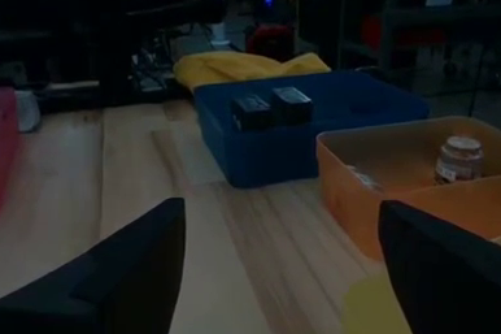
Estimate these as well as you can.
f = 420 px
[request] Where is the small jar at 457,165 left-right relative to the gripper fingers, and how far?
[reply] 193 millimetres right
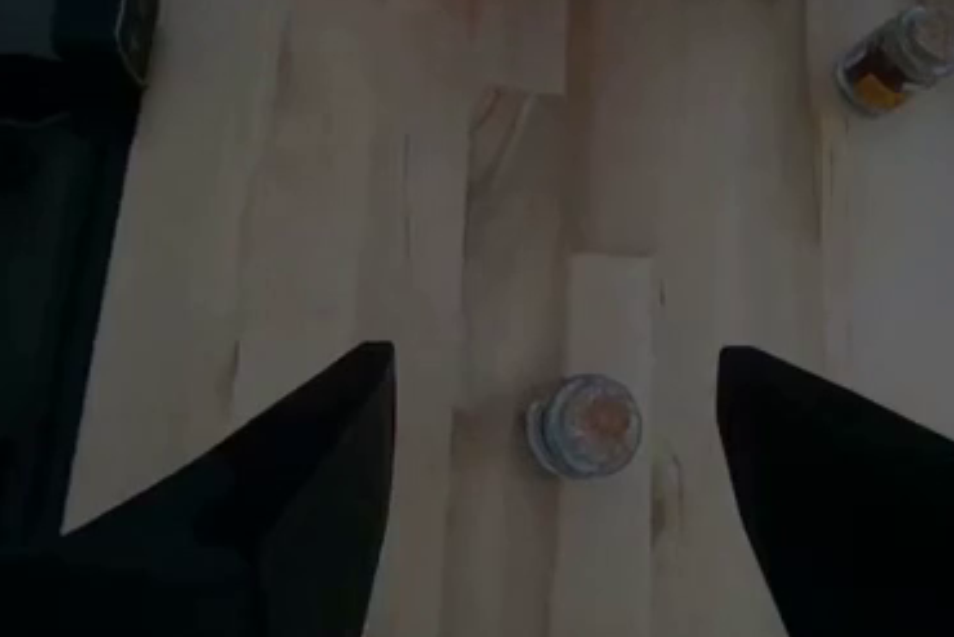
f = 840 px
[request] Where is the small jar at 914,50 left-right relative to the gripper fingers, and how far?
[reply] 197 millimetres right
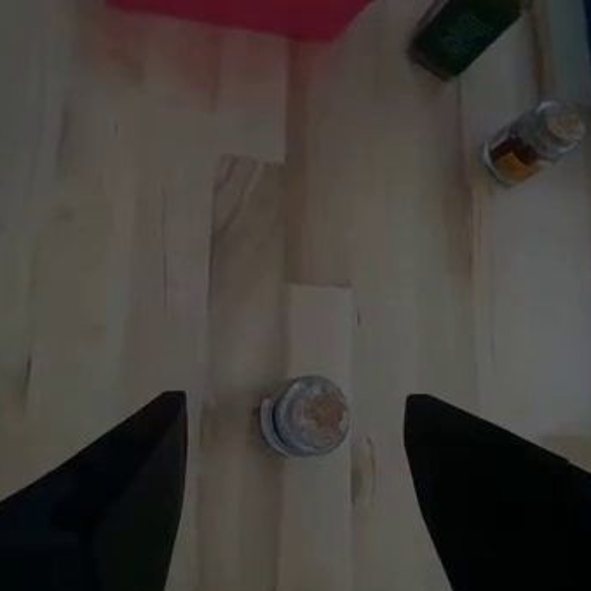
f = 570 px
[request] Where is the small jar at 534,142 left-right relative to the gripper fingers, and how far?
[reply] 178 millimetres right
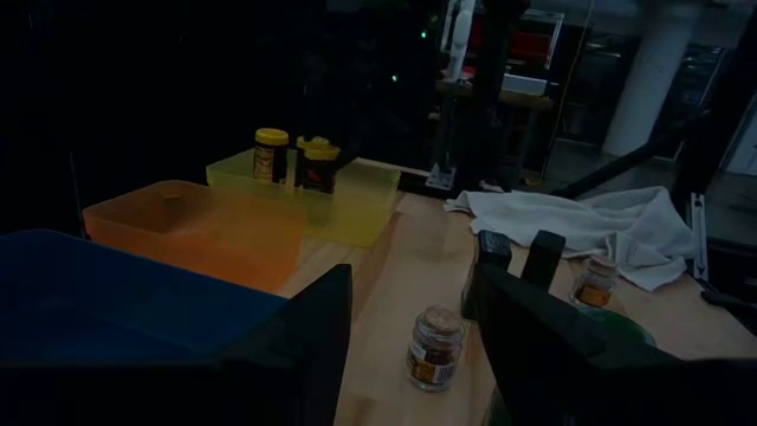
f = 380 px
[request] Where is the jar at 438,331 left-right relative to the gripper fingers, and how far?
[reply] 34 millimetres right
